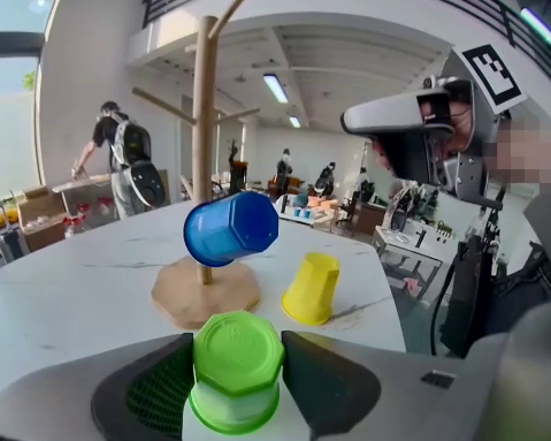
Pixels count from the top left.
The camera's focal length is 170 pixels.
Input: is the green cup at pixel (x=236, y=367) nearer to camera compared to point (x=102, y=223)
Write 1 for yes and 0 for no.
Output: 1
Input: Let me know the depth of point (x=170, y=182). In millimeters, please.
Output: From where the picture was taken, point (x=170, y=182) is about 3010 mm away.
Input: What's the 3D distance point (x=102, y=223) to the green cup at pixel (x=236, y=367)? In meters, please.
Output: The segment joining point (x=102, y=223) and the green cup at pixel (x=236, y=367) has a length of 2.337 m.
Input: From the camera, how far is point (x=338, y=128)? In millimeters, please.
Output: Point (x=338, y=128) sits 5636 mm from the camera.
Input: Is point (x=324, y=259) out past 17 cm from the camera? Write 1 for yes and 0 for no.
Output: 1
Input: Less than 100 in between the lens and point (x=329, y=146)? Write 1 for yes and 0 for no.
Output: 0
